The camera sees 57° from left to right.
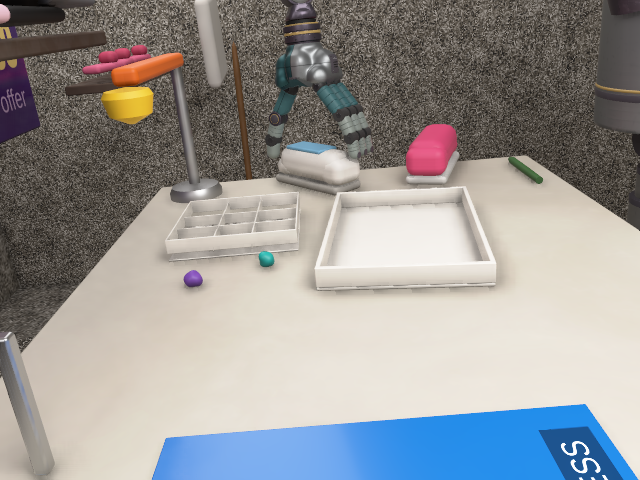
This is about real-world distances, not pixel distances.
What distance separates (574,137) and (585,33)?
0.434 metres

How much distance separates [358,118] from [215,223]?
42.1cm

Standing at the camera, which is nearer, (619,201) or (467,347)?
(467,347)

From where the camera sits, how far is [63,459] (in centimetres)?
57.9

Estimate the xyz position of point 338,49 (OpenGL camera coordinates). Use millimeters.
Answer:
(77, 793, -2452)

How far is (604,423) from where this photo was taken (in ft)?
1.838

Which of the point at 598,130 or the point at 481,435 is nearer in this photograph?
the point at 481,435

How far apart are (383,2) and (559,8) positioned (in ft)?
2.369

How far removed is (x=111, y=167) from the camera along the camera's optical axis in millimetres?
2618

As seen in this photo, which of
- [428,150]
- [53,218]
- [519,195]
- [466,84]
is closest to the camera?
[519,195]

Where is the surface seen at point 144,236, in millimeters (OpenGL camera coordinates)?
(-351, 7, -1176)

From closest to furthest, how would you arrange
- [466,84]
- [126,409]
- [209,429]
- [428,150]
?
[209,429] < [126,409] < [428,150] < [466,84]

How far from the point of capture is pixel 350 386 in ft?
2.132

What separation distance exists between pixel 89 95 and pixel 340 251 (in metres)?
1.923

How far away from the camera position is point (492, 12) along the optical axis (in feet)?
7.904

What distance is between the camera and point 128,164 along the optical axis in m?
2.614

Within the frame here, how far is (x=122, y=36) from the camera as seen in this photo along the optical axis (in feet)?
7.943

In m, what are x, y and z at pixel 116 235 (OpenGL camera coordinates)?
(-0.945, 0.021, -2.735)

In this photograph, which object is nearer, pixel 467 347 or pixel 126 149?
pixel 467 347

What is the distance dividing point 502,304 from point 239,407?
1.247 feet

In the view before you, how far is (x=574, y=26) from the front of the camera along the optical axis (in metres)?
2.434

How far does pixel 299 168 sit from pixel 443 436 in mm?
914

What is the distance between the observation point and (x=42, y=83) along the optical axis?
2.484 meters
